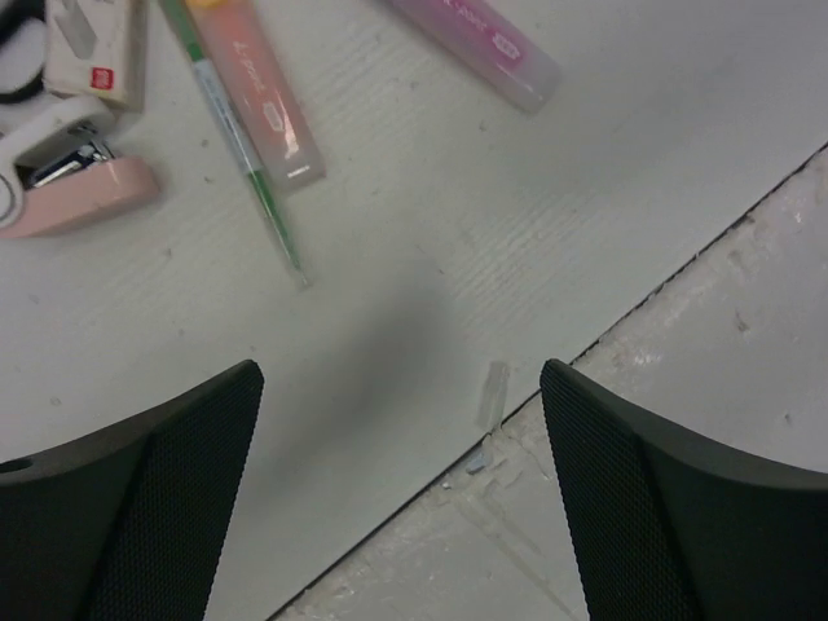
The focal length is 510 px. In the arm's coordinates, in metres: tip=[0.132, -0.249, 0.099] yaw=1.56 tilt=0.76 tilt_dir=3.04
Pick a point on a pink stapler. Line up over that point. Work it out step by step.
Pink stapler: at (49, 194)
Spot straight below the gripper: (384, 350)
Error right in the picture ≈ -0.131 m
Error up in the picture ≈ 0.066 m
Picture right, in the arm's axes = (cos(yaw), sin(yaw)) = (cos(1.56), sin(1.56)) = (0.011, 1.000)
Picture up, in the arm's axes = (-sin(yaw), cos(yaw)) = (-1.000, 0.011)
Move = error right × picture right + error up × picture up = -0.131 × (0.011, 1.000) + 0.066 × (-1.000, 0.011) = (-0.067, -0.130) m
New position = tip + move = (0.132, -0.249) + (-0.067, -0.130) = (0.065, -0.379) m
Distance to move = √((-0.067)² + (-0.130)²) = 0.146 m
Lined up already (within 0.02 m)? 0.146 ≥ 0.02, so no
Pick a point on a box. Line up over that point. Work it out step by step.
Box: at (96, 38)
Spot straight below the gripper: (384, 350)
Error right in the picture ≈ -0.113 m
Error up in the picture ≈ 0.126 m
Picture right, in the arm's axes = (cos(yaw), sin(yaw)) = (cos(1.56), sin(1.56)) = (0.011, 1.000)
Picture up, in the arm's axes = (-sin(yaw), cos(yaw)) = (-1.000, 0.011)
Move = error right × picture right + error up × picture up = -0.113 × (0.011, 1.000) + 0.126 × (-1.000, 0.011) = (-0.127, -0.112) m
New position = tip + move = (0.132, -0.249) + (-0.127, -0.112) = (0.005, -0.361) m
Distance to move = √((-0.127)² + (-0.112)²) = 0.169 m
Lined up already (within 0.02 m)? 0.169 ≥ 0.02, so no
